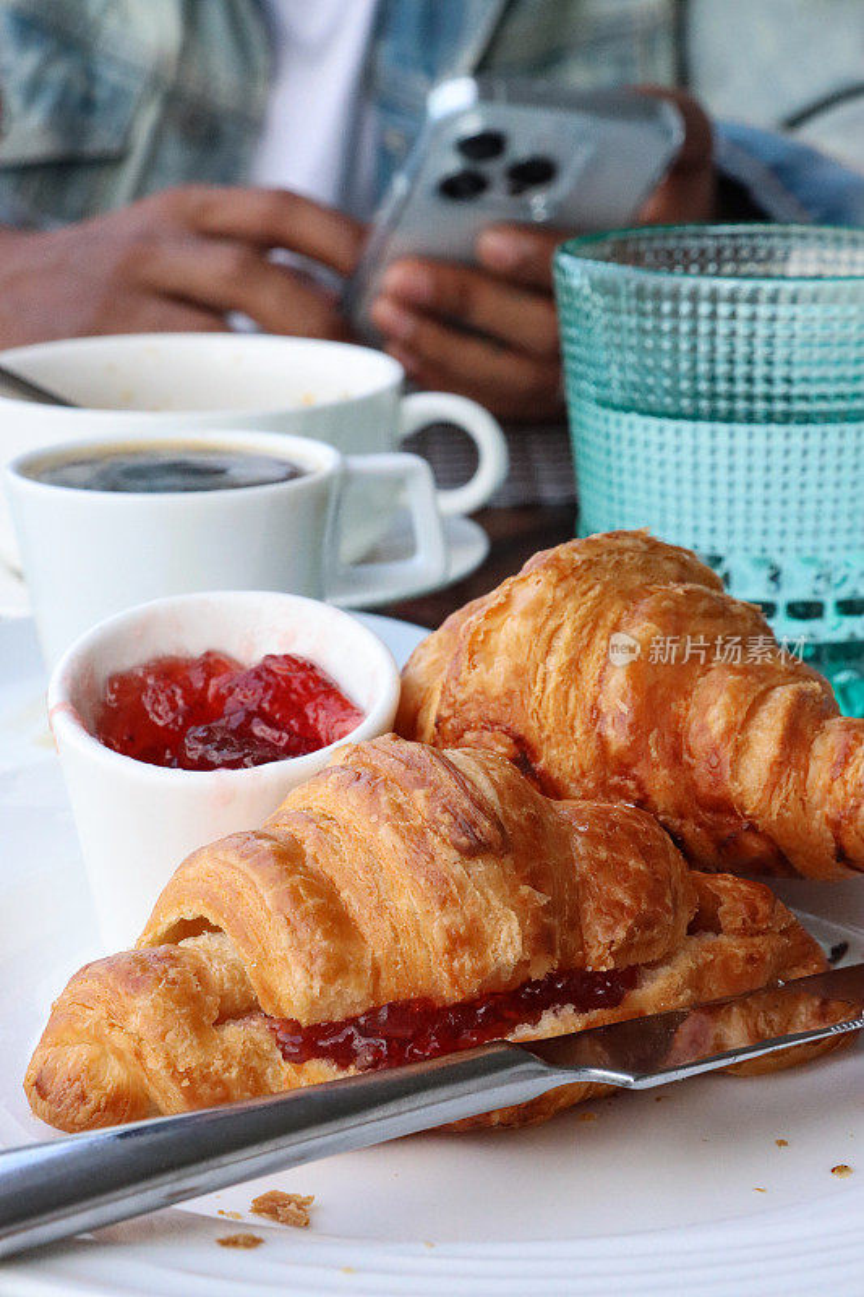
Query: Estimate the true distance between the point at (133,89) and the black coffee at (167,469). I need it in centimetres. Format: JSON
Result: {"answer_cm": 51.8}
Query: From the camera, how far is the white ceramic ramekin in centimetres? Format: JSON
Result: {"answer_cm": 39.8}
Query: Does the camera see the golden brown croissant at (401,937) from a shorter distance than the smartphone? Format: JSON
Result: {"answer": true}
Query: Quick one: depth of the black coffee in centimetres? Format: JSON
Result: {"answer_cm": 52.6}
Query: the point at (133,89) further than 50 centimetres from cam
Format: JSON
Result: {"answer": true}
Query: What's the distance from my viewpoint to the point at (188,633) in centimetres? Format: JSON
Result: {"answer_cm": 44.5}
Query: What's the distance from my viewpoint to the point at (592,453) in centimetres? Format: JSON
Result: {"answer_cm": 55.3}
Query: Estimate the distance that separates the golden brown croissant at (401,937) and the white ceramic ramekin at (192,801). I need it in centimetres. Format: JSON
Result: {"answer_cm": 5.8}
